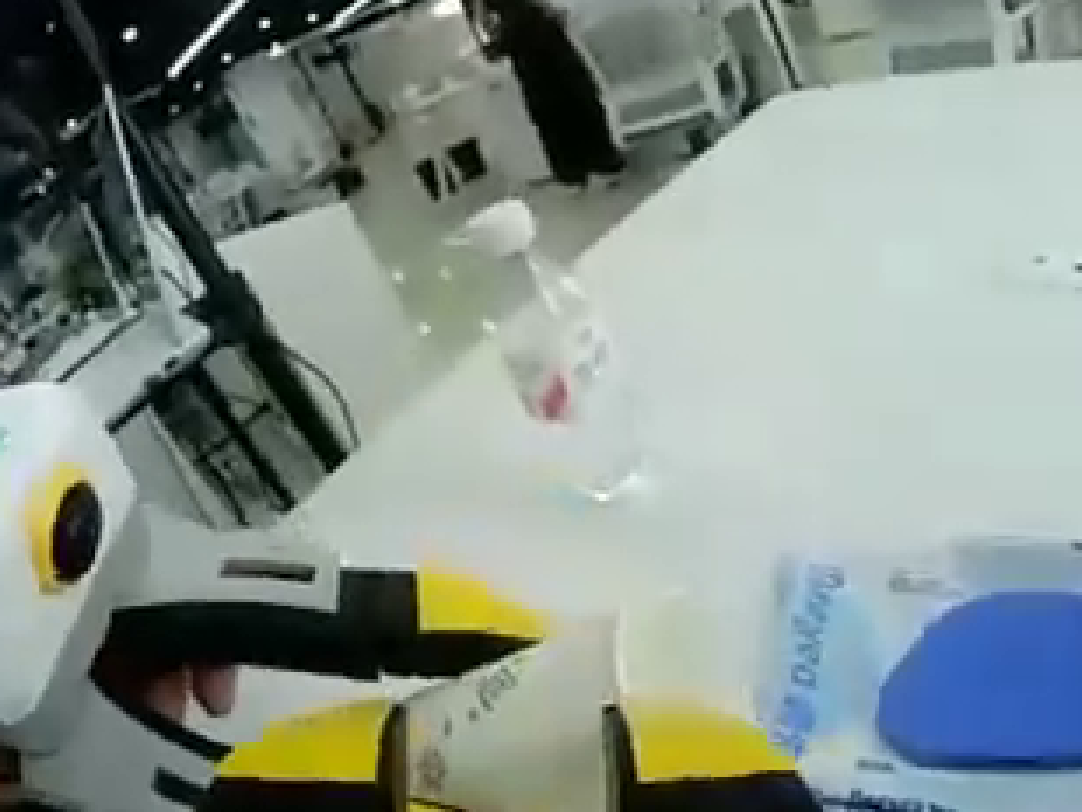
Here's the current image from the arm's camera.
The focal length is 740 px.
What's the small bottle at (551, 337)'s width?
around 5.7 centimetres
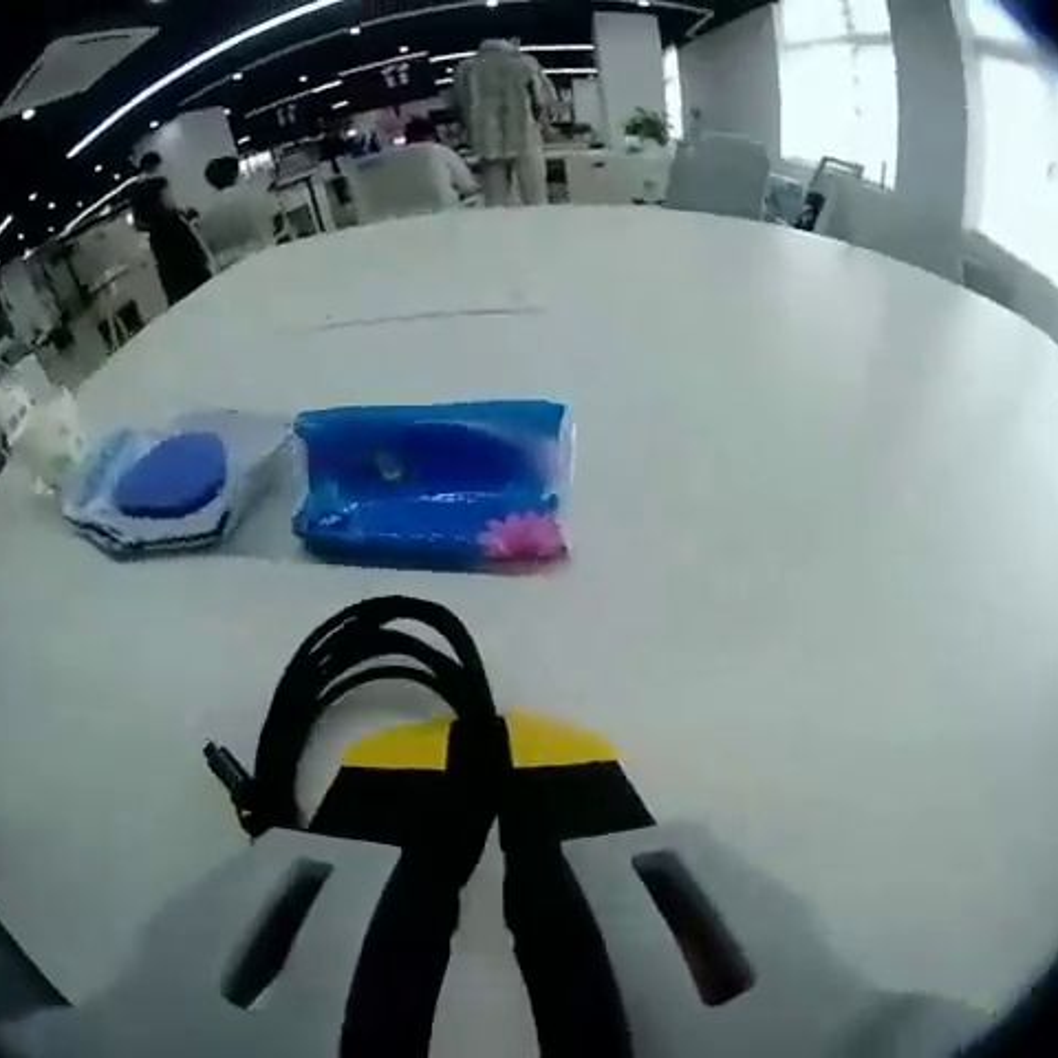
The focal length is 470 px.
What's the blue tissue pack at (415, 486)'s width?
around 7.3 centimetres
